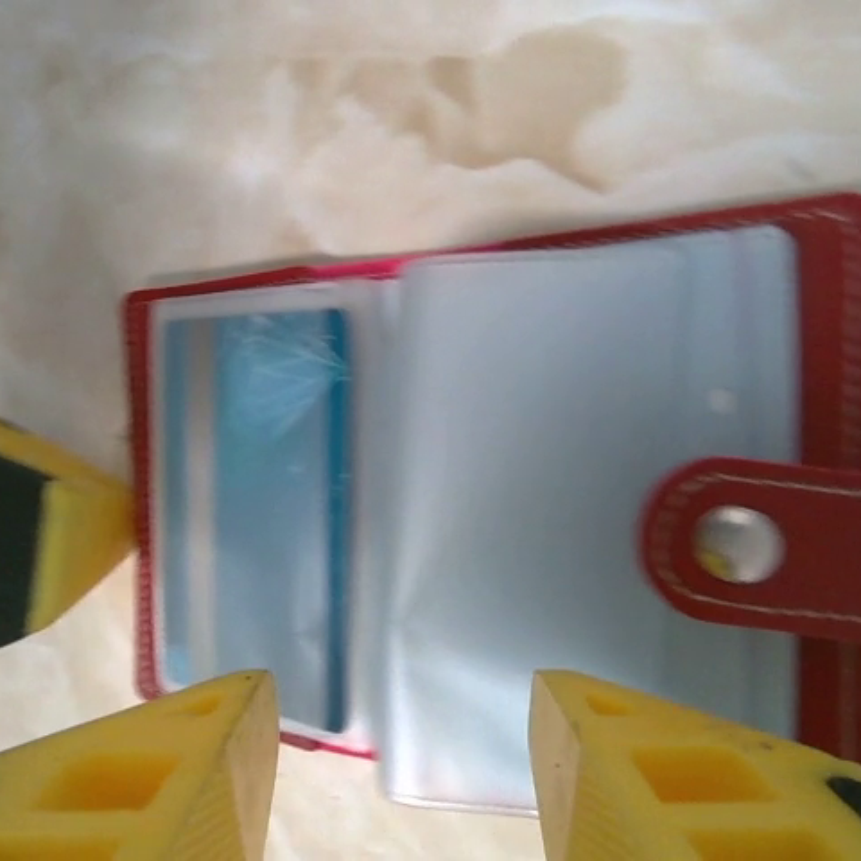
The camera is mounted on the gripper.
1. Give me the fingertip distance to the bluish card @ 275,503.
6.7 centimeters.
